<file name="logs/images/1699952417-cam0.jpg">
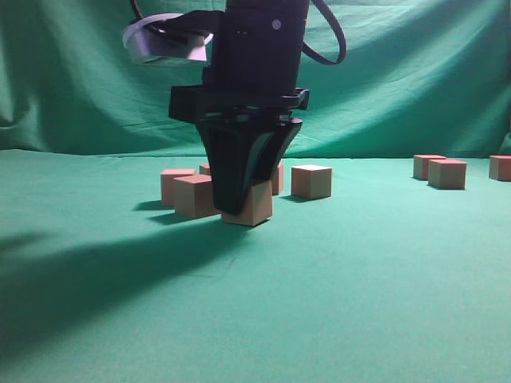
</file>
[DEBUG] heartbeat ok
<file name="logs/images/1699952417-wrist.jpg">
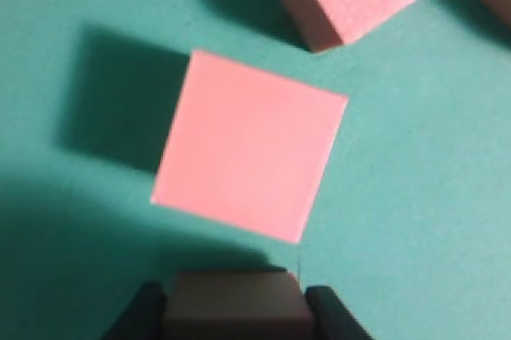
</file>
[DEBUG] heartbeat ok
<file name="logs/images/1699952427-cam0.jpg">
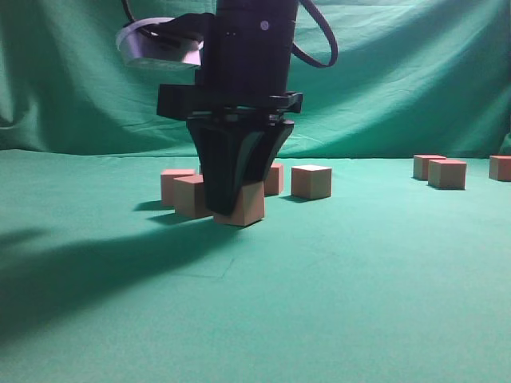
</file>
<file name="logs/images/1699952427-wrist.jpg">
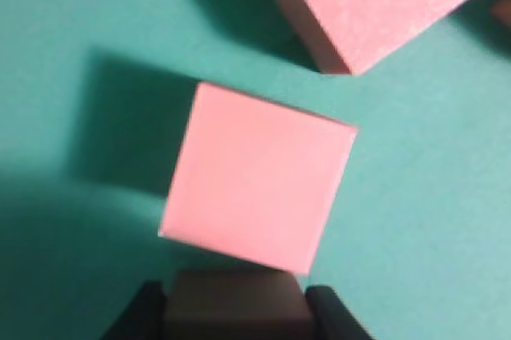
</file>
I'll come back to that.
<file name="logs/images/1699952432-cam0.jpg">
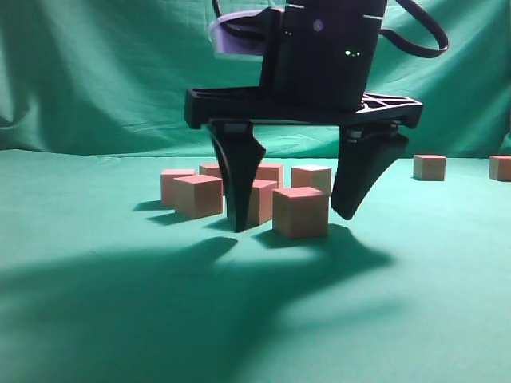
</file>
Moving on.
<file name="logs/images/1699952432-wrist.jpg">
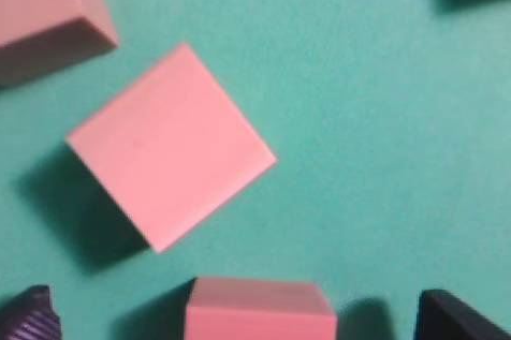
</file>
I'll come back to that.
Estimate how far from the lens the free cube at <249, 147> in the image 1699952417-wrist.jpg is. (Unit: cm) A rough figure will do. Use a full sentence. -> The distance from the camera to the free cube at <249, 147> in the image 1699952417-wrist.jpg is 10 cm.
